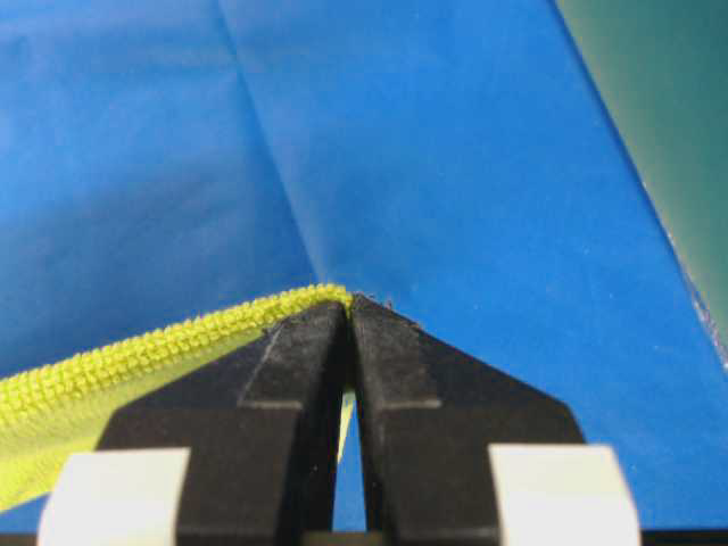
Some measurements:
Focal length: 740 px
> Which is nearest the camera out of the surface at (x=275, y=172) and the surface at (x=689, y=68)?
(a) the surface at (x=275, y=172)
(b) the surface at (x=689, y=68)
(a)
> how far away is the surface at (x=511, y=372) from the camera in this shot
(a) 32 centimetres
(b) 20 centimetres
(a)
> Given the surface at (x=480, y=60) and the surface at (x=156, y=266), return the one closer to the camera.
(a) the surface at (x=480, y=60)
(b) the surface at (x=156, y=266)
(b)
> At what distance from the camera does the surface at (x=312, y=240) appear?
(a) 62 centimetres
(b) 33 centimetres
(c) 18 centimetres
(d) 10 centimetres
(b)
